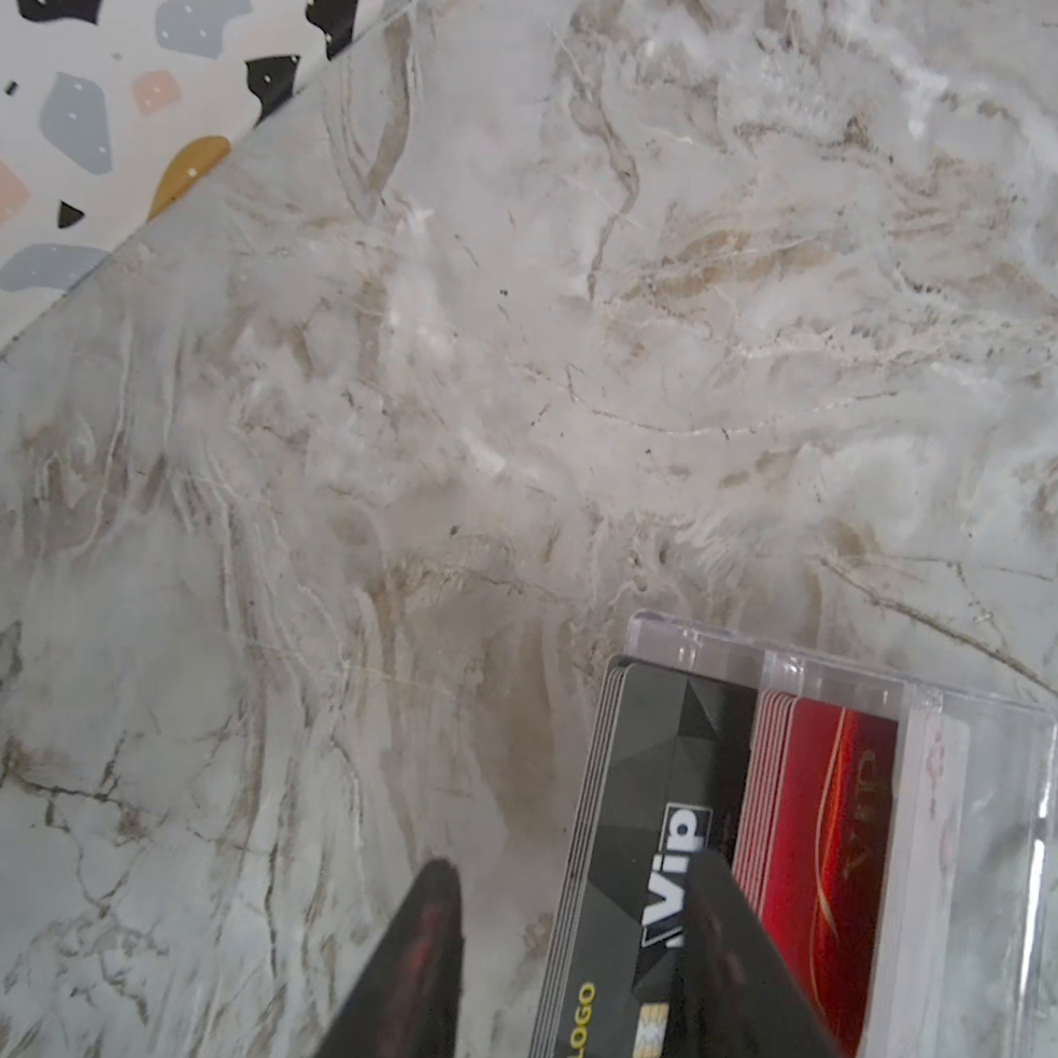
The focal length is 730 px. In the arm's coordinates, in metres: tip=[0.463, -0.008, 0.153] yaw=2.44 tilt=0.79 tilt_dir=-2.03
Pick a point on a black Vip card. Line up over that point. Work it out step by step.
Black Vip card: pixel (665, 777)
Where the gripper would land: (642, 833)
Error right in the image ≈ 0.005 m
Error up in the image ≈ 0.011 m
Image right, in the arm's axes = (cos(yaw), sin(yaw)) = (cos(2.44), sin(2.44)) = (-0.764, 0.645)
Image up, in the arm's axes = (-sin(yaw), cos(yaw)) = (-0.645, -0.764)
Move = error right × image right + error up × image up = 0.005 × (-0.764, 0.645) + 0.011 × (-0.645, -0.764) = (-0.011, -0.005) m
Target = tip + move = (0.463, -0.008) + (-0.011, -0.005) = (0.452, -0.013) m
Length of the move = √((-0.011)² + (-0.005)²) = 0.012 m
Lined up to begin with (within 0.02 m)? 0.012 < 0.02, so yes
